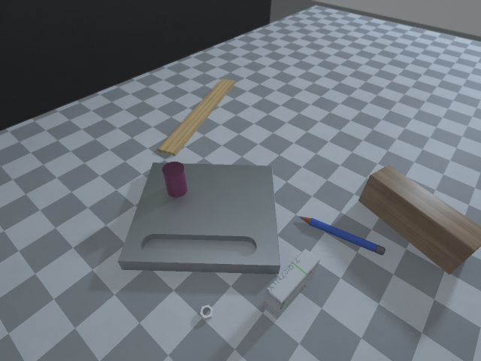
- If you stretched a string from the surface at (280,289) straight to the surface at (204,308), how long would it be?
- Approx. 0.067 metres.
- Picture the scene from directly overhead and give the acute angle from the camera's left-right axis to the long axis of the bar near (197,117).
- Approx. 70 deg.
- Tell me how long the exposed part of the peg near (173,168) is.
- Approx. 0.032 metres.
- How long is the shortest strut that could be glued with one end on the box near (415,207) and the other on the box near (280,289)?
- Approx. 0.110 metres.
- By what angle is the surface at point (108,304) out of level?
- Approx. 0 deg.
